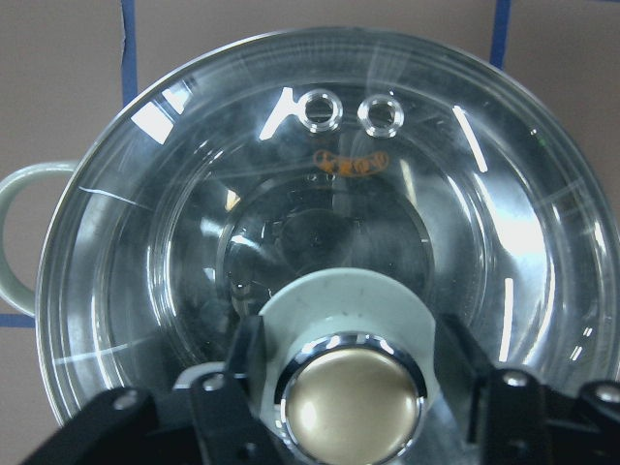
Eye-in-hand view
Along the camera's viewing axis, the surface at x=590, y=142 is 31 centimetres out.
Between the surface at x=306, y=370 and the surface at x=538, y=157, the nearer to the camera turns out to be the surface at x=306, y=370.
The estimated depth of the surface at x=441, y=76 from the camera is 17 centimetres.
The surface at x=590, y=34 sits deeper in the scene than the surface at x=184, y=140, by 11 centimetres.
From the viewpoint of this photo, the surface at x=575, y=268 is 19 centimetres away.
